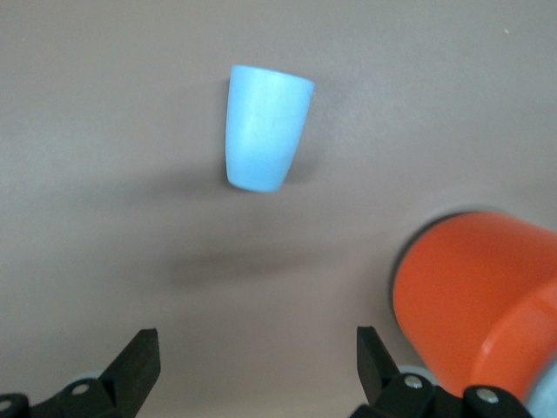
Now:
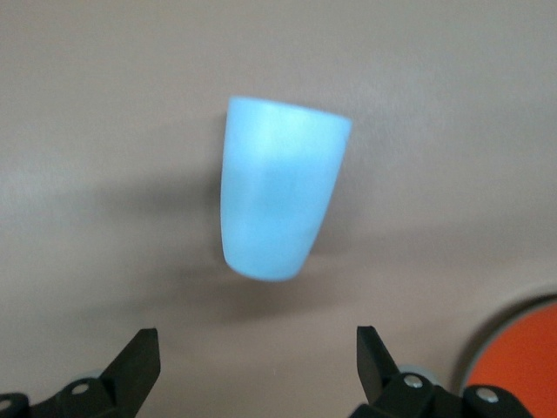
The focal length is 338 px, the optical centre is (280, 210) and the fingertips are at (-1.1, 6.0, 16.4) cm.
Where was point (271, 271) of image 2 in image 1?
[260, 184]
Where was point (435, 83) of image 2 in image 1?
[378, 57]
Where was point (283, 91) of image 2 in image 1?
[269, 61]
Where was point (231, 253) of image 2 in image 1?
[232, 172]
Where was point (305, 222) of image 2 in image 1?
[282, 150]
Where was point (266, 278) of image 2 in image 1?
[256, 189]
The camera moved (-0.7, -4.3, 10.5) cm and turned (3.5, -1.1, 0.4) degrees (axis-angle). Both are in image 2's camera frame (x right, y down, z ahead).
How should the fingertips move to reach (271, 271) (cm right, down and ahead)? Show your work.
Same point in image 1: (260, 184)
Lens distortion: small
With the camera's turn undone = (260, 184) rotated by (-3.5, 1.1, -0.4) degrees = (266, 205)
Disparity in y = 205 - 271 = -66 px
Pixels from centre = 205 - 210 = -5 px
Depth = (focal length * move down - pixels from centre * move ahead) / disparity = (338 * (-4.3) - (-5) * 10.5) / (-66) = (-1453.4 - (-52.5)) / (-66) = -1400.9 / (-66) = 21.2 cm
Right of the camera = (x - centre x) * depth / focal length = (271 - 280) * 21.2 / 338 = -0.6 cm
Down from the camera = (y - centre y) * depth / focal length = (271 - 210) * 21.2 / 338 = 3.8 cm
From the fingertips = (right, down, depth) - fingertips = (-0.6, 3.8, 21.2) - (-1.1, 6.0, 16.4) = (0.5, -2.2, 4.8) cm
Between the fingers? no
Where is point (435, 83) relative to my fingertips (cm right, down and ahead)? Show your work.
Same point in image 1: (378, 57)
Lens distortion: small
With the camera's turn undone = (378, 57) rotated by (-3.5, 1.1, -0.4) degrees = (382, 80)
Disparity in x = 382 - 435 = -53 px
Pixels from centre = 382 - 280 = 102 px
Depth = (focal length * move right - pixels from centre * move ahead) / disparity = (338 * (-0.7) - 102 * 10.5) / (-53) = (-236.6 - 1071) / (-53) = -1307.6 / (-53) = 24.7 cm
Right of the camera ≈ 11.5 cm
Down from the camera ≈ -9.4 cm
From the fingertips = (right, down, depth) - fingertips = (11.5, -9.4, 24.7) - (-1.1, 6.0, 16.4) = (12.6, -15.4, 8.3) cm
Between the fingers? no
